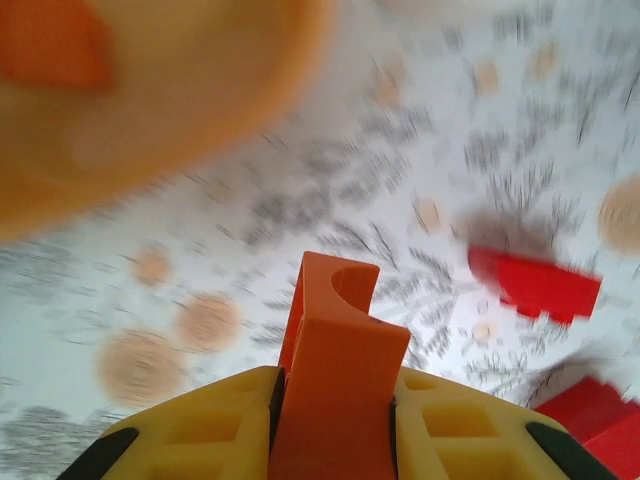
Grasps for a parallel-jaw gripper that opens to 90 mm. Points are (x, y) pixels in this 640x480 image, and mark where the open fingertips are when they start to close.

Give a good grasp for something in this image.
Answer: [[503, 327], [528, 232]]

